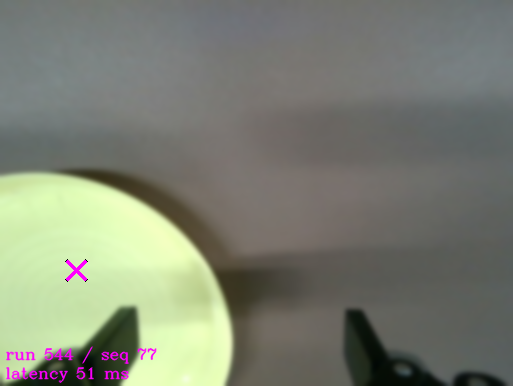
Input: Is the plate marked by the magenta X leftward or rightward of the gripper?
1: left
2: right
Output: 1
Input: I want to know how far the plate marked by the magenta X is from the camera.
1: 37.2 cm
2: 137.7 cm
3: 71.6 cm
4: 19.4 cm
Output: 4
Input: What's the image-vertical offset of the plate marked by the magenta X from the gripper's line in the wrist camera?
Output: up: 1.1 cm
